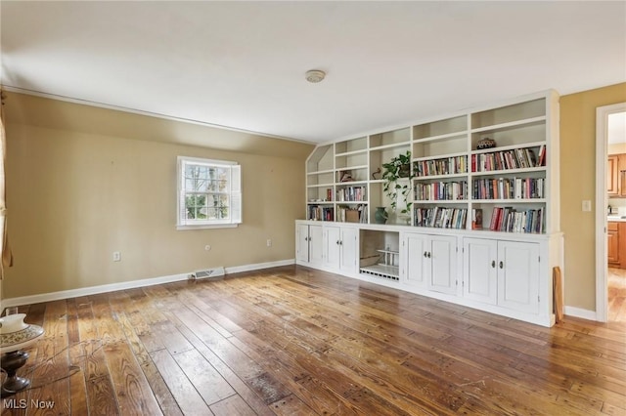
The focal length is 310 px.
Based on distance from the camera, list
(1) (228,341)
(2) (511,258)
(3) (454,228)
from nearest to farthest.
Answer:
(1) (228,341), (2) (511,258), (3) (454,228)

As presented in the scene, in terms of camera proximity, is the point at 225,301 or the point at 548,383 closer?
the point at 548,383

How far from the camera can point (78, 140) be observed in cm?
393

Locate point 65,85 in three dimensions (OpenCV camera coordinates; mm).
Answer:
(-2410, -1193, 3002)

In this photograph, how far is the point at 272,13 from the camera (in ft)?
6.13

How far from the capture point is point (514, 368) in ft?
7.14

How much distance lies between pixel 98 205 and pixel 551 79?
17.4ft

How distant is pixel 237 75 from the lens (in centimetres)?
277

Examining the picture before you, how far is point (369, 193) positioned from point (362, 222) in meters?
0.49

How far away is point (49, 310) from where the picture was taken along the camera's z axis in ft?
11.1

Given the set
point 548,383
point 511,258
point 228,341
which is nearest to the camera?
point 548,383

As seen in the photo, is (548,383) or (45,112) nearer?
(548,383)

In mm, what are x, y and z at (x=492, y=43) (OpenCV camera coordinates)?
(1288, -1183, 2217)

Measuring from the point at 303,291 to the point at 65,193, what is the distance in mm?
3246

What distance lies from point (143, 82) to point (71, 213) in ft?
7.03

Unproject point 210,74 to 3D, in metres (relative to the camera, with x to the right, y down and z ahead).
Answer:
(-0.91, -1.19, 2.75)

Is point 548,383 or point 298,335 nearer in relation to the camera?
point 548,383

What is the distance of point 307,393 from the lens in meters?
1.90

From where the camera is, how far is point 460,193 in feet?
12.7

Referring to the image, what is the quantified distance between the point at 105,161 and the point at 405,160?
409 centimetres

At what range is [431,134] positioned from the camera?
4359 mm

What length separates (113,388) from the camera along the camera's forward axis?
77.2 inches

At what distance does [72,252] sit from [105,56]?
2698 mm
